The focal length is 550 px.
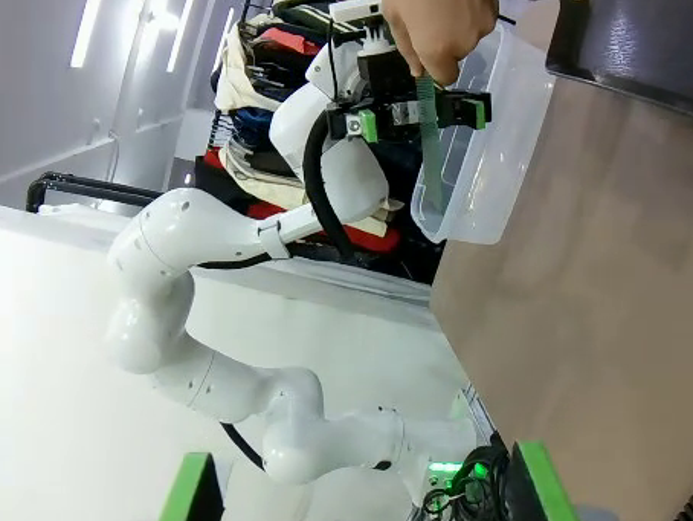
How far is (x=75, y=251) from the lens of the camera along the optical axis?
6.293ft

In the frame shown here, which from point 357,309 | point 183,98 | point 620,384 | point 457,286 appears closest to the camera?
point 620,384

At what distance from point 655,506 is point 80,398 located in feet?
7.246

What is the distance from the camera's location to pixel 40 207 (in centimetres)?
214.6

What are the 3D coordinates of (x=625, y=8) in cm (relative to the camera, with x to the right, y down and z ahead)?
(30.9, -28.9, 52.0)

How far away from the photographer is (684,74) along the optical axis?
42.1cm

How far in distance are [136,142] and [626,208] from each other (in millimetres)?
4814

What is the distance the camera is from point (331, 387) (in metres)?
2.081

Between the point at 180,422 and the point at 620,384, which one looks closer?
the point at 620,384

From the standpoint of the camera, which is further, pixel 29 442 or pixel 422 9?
pixel 29 442

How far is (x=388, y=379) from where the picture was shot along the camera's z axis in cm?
209.2

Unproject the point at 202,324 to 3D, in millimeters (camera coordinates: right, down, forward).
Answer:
(-539, 235, 2000)

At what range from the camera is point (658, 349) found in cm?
40.9

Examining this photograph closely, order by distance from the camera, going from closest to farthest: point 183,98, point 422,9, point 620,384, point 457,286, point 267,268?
point 422,9 → point 620,384 → point 457,286 → point 267,268 → point 183,98

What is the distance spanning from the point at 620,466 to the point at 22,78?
9.408 feet

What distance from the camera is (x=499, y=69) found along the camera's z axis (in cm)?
68.1

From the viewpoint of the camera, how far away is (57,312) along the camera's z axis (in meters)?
1.967

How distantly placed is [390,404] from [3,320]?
5.341 ft

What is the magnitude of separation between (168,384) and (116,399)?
1473mm

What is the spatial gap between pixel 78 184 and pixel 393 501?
6.303 ft

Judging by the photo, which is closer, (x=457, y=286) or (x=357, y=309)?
(x=457, y=286)

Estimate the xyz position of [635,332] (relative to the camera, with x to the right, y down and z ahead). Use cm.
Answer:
(26.0, 6.1, 44.5)

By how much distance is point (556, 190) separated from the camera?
665 mm
